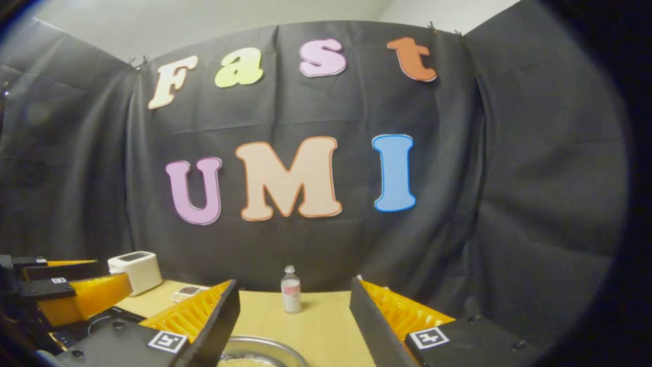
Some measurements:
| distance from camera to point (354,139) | 78.4 centimeters |
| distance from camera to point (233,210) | 77.7 centimeters |
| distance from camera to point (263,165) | 77.9 centimeters |
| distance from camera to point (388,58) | 78.6 centimeters |
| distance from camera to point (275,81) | 78.5 centimeters |
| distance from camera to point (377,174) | 78.2 centimeters |
